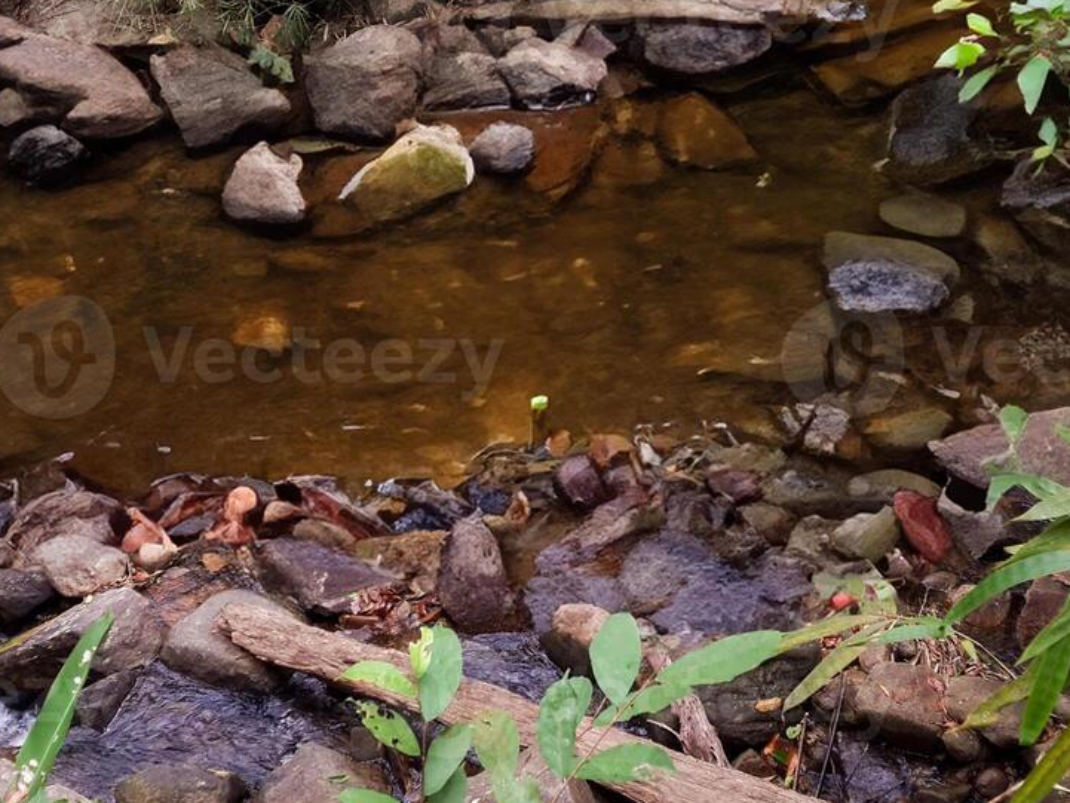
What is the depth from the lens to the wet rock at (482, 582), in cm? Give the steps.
Edge pixels: (460, 519), (494, 632)
Actual size parallel to the image plane ~ 33.0 cm
Apparent size = sqrt((494 - 460)**2 + (632 - 519)**2) = 118 px
Focal length ~ 1270 px
Depth = focal length * actual size / apparent size = 1270 * 33.0 / 118 = 355.2 cm
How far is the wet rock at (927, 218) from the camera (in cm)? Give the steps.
Edge pixels: (880, 203), (966, 228)
Actual size parallel to the image plane ~ 37.0 cm
Apparent size = sqrt((966 - 880)**2 + (228 - 203)**2) = 90 px
Depth = focal length * actual size / apparent size = 1270 * 37.0 / 90 = 522.1 cm
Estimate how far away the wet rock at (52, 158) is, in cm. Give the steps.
Edge pixels: (6, 156), (89, 156)
Actual size parallel to the image plane ~ 38.6 cm
Apparent size = 89 - 6 = 83 px
Depth = focal length * actual size / apparent size = 1270 * 38.6 / 83 = 590.6 cm
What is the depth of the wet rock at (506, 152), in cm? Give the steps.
Edge pixels: (468, 148), (536, 148)
Actual size parallel to the image plane ~ 31.1 cm
Apparent size = 536 - 468 = 68 px
Depth = focal length * actual size / apparent size = 1270 * 31.1 / 68 = 580.8 cm
